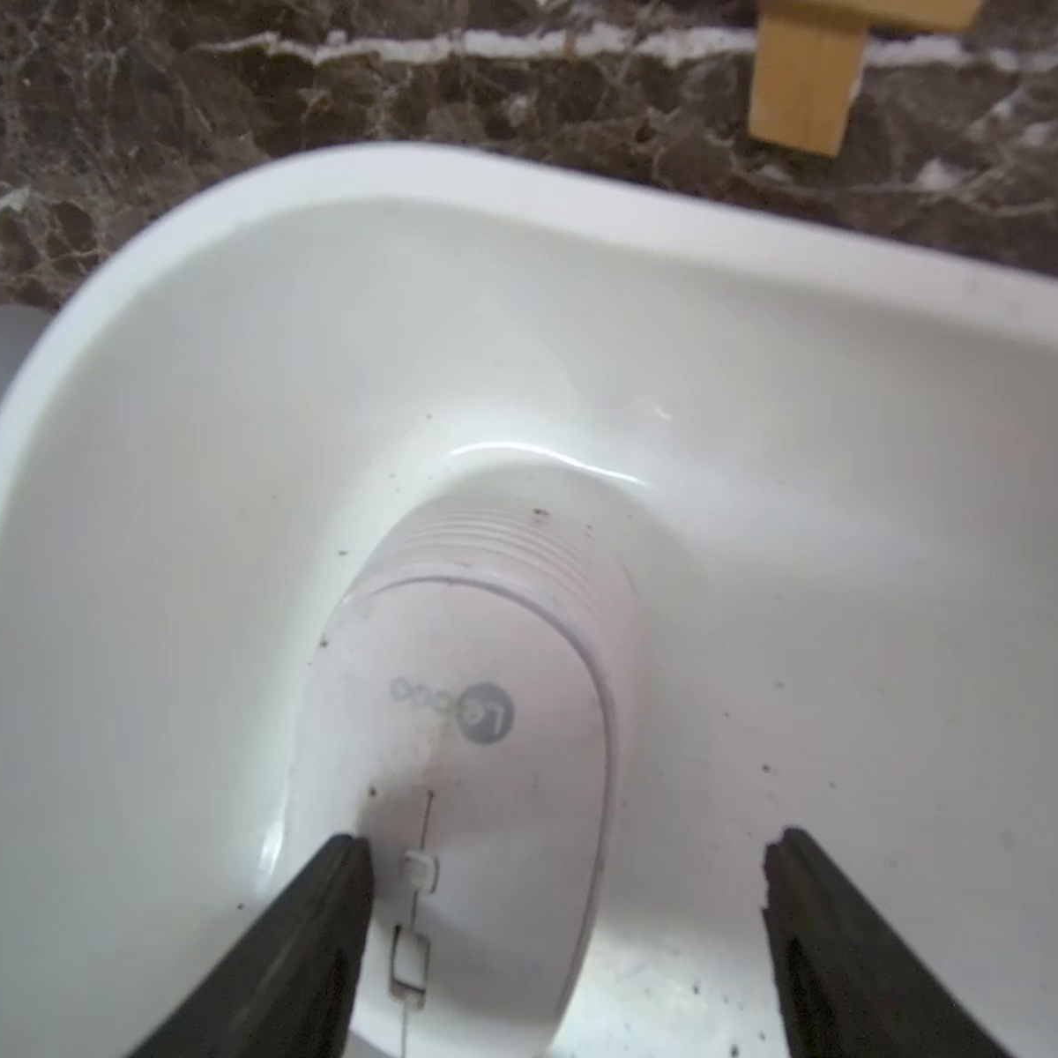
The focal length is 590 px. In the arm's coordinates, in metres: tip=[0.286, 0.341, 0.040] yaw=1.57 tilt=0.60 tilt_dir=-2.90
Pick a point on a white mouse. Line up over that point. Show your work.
White mouse: at (473, 732)
Where the gripper would land: (563, 869)
Gap right in the picture ≈ -0.013 m
Gap up in the picture ≈ 0.020 m
Picture right, in the arm's axes = (cos(yaw), sin(yaw)) = (cos(1.57), sin(1.57)) = (0.001, 1.000)
Picture up, in the arm's axes = (-sin(yaw), cos(yaw)) = (-1.000, 0.001)
Move = gap right × picture right + gap up × picture up = -0.013 × (0.001, 1.000) + 0.020 × (-1.000, 0.001) = (-0.020, -0.013) m
Goal = tip + move = (0.286, 0.341) + (-0.020, -0.013) = (0.266, 0.328) m
Length of the move = √((-0.020)² + (-0.013)²) = 0.024 m
Already lined up (within 0.02 m)? 0.024 ≥ 0.02, so no
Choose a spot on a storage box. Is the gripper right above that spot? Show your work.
Storage box: at (160, 383)
Where the gripper would land: (563, 869)
Gap right in the picture ≈ -0.051 m
Gap up in the picture ≈ 0.066 m
Picture right, in the arm's axes = (cos(yaw), sin(yaw)) = (cos(1.57), sin(1.57)) = (0.001, 1.000)
Picture up, in the arm's axes = (-sin(yaw), cos(yaw)) = (-1.000, 0.001)
Move = gap right × picture right + gap up × picture up = -0.051 × (0.001, 1.000) + 0.066 × (-1.000, 0.001) = (-0.066, -0.051) m
Goal = tip + move = (0.286, 0.341) + (-0.066, -0.051) = (0.220, 0.290) m
Length of the move = √((-0.066)² + (-0.051)²) = 0.083 m
Lined up (within 0.02 m)? 0.083 ≥ 0.02, so no
